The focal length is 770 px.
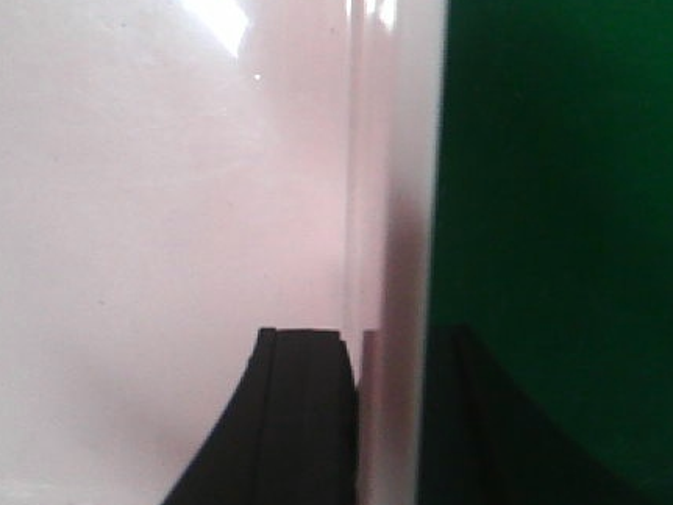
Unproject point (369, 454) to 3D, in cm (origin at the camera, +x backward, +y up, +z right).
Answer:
(-9.0, -2.3, 0.4)

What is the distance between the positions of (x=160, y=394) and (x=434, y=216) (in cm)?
10.1

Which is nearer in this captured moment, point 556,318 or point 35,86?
point 35,86

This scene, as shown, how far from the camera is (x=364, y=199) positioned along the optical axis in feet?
0.65

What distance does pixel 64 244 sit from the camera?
0.648 feet

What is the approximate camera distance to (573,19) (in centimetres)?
23.9

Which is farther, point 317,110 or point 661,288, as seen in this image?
point 661,288

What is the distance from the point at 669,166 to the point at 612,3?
63 mm

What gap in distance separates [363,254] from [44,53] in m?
0.09

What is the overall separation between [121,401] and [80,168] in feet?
0.20

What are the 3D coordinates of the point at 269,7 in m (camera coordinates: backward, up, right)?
(-0.191, 0.062, -0.017)

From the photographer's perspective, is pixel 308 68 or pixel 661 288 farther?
pixel 661 288

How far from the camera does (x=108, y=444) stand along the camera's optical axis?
0.683 feet

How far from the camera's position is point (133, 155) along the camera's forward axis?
19.4cm

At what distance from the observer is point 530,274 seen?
0.28 metres

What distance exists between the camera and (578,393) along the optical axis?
0.27m

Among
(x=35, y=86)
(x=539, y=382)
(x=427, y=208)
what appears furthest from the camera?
(x=539, y=382)

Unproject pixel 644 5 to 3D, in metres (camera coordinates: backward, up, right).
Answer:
(-0.244, 0.080, 0.100)

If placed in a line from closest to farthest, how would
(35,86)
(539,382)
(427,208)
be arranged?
1. (35,86)
2. (427,208)
3. (539,382)

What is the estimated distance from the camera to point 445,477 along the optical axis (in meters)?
0.08

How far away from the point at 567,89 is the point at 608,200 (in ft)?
0.16

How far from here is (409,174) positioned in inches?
8.01

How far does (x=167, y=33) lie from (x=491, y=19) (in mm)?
118
